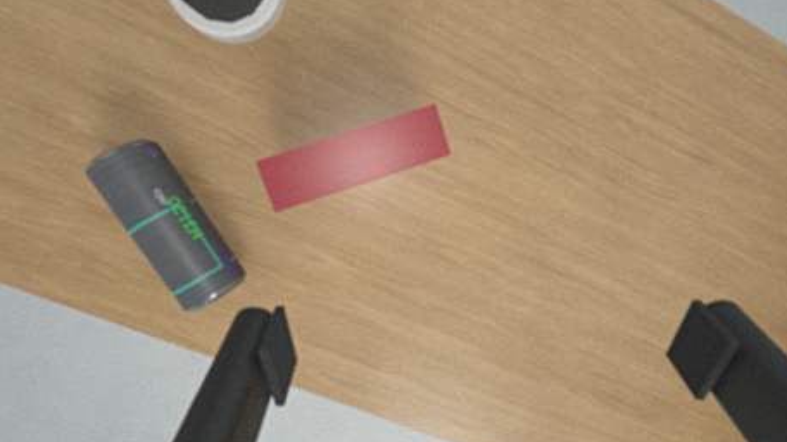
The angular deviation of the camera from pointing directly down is 9 degrees.
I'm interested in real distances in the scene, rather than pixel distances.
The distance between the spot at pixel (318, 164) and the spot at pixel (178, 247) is 0.129 metres.
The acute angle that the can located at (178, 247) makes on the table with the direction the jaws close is 61 degrees.
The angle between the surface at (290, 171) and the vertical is 90 degrees.
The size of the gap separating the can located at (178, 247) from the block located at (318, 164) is 0.064 metres.
